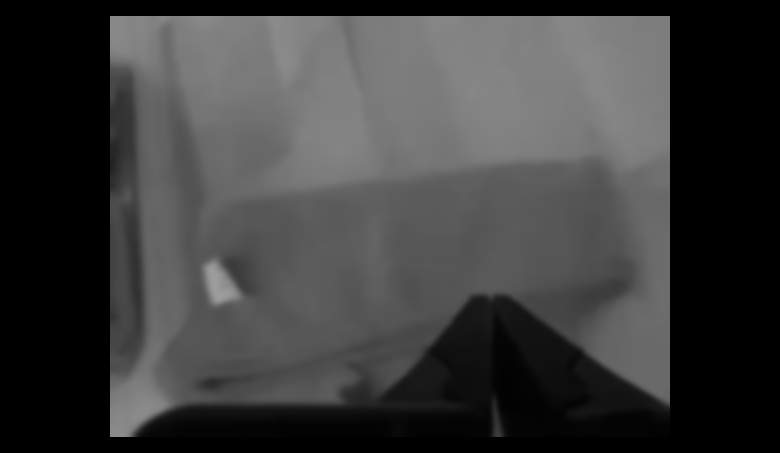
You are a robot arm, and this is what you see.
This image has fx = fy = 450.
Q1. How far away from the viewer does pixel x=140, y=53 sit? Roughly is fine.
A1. 353 millimetres

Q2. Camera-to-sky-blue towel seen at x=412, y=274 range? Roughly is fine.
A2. 172 millimetres

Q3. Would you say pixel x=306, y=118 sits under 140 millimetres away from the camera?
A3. no

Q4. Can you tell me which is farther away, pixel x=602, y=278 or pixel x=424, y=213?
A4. pixel x=424, y=213

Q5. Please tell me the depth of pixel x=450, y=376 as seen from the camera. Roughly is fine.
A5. 65 millimetres

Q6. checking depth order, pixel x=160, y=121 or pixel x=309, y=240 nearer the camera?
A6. pixel x=309, y=240

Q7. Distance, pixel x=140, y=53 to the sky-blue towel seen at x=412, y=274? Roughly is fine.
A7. 294 millimetres

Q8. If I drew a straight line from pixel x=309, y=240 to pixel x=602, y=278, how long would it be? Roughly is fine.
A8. 124 millimetres

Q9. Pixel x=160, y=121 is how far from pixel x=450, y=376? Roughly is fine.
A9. 312 millimetres

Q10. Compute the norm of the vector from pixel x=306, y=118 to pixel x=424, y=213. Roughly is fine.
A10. 104 millimetres

